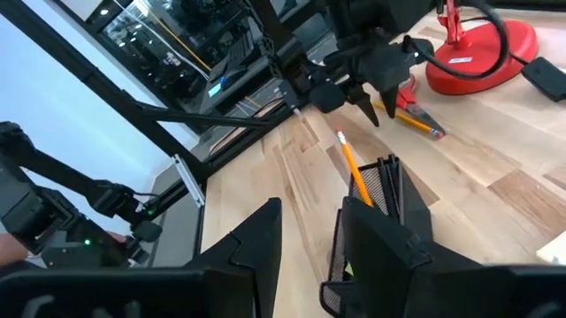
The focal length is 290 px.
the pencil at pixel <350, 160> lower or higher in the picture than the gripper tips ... Higher.
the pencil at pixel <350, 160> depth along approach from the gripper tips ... 19.7 centimeters.
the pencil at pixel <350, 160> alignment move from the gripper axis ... Right: 5.6 centimeters, down: 5.5 centimeters.
